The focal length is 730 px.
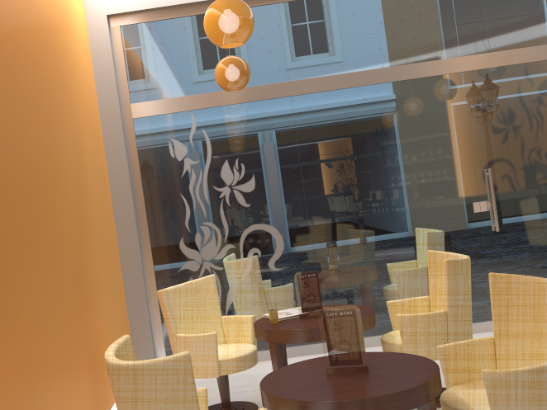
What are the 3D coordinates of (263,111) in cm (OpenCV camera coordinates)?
(-10, -90, 706)

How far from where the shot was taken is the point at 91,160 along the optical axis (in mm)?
6204

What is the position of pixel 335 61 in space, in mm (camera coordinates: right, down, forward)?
(584, -1375, 7086)

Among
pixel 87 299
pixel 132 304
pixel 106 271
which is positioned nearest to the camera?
pixel 87 299

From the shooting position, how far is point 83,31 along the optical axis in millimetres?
6684

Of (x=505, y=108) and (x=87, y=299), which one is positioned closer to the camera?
(x=87, y=299)

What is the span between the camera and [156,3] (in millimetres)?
6916

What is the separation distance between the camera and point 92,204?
599 cm

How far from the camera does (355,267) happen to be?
280 inches

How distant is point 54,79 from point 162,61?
1.91m

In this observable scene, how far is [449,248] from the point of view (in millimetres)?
7158

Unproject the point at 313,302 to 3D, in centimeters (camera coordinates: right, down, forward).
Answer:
(29, 71, 534)

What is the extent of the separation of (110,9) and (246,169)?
6.57 ft

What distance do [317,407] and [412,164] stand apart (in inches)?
168

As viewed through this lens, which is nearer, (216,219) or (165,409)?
(165,409)

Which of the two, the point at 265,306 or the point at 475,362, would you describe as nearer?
the point at 475,362

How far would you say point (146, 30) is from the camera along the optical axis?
7.00m

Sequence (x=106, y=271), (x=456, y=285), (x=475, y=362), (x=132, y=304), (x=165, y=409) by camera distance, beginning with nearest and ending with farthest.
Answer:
(x=165, y=409)
(x=475, y=362)
(x=456, y=285)
(x=106, y=271)
(x=132, y=304)

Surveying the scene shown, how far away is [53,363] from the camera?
423 cm

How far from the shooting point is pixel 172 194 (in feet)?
23.1

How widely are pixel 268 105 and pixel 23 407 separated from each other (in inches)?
164

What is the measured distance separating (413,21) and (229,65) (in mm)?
2130

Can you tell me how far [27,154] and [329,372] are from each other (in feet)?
7.14
